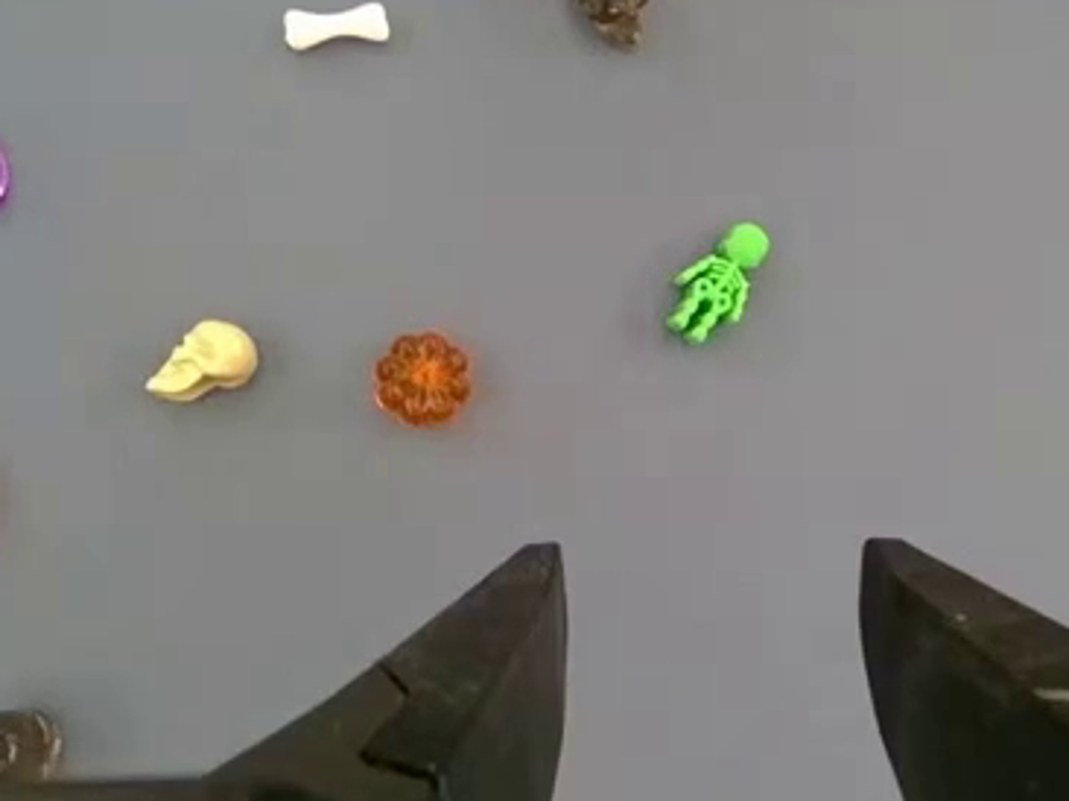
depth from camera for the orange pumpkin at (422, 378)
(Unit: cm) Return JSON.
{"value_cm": 23.1}
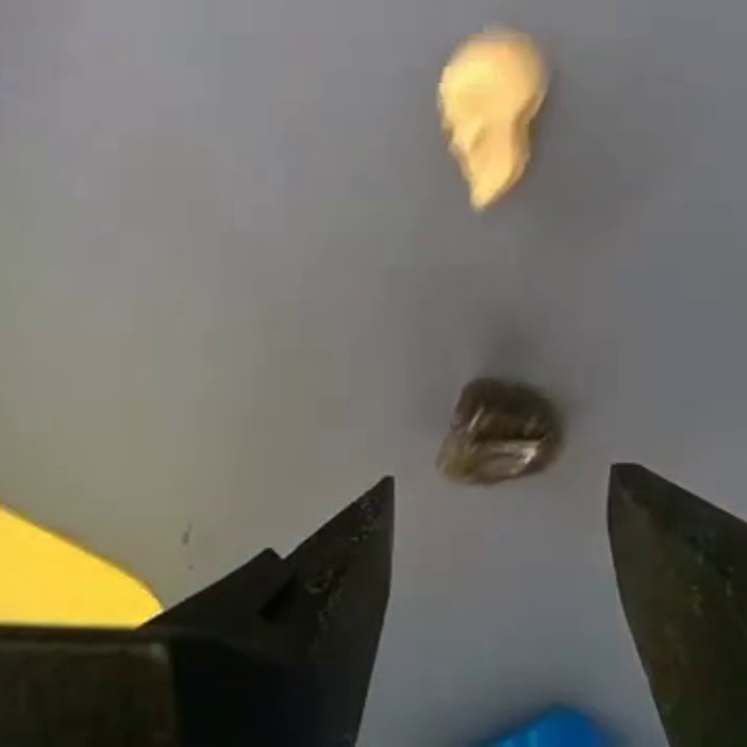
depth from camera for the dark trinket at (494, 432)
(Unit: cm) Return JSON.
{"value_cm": 12.3}
